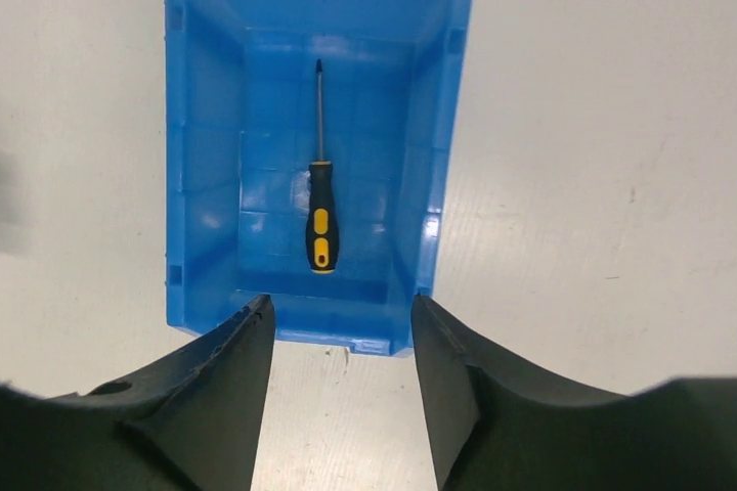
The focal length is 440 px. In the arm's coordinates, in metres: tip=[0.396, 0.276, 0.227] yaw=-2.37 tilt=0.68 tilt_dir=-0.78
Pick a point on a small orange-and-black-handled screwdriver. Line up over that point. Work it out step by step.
Small orange-and-black-handled screwdriver: pixel (320, 211)
Spot straight below the gripper: (350, 221)
Error right in the image ≈ -0.021 m
Error up in the image ≈ 0.010 m
Image right, in the arm's axes = (cos(yaw), sin(yaw)) = (cos(-2.37), sin(-2.37)) = (-0.717, -0.697)
Image up, in the arm's axes = (-sin(yaw), cos(yaw)) = (0.697, -0.717)
Move = error right · image right + error up · image up = -0.021 · (-0.717, -0.697) + 0.010 · (0.697, -0.717) = (0.022, 0.007) m
New position = tip + move = (0.396, 0.276) + (0.022, 0.007) = (0.418, 0.283) m
Distance to move = √(0.022² + 0.007²) = 0.023 m
Already lined up (within 0.02 m)? 0.023 ≥ 0.02, so no
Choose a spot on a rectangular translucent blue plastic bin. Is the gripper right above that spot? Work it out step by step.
Rectangular translucent blue plastic bin: pixel (182, 184)
Spot straight below the gripper: (350, 221)
Error right in the image ≈ -0.090 m
Error up in the image ≈ 0.036 m
Image right, in the arm's axes = (cos(yaw), sin(yaw)) = (cos(-2.37), sin(-2.37)) = (-0.717, -0.697)
Image up, in the arm's axes = (-sin(yaw), cos(yaw)) = (0.697, -0.717)
Move = error right · image right + error up · image up = -0.090 · (-0.717, -0.697) + 0.036 · (0.697, -0.717) = (0.090, 0.037) m
New position = tip + move = (0.396, 0.276) + (0.090, 0.037) = (0.486, 0.313) m
Distance to move = √(0.090² + 0.037²) = 0.097 m
Lined up (within 0.02 m)? 0.097 ≥ 0.02, so no
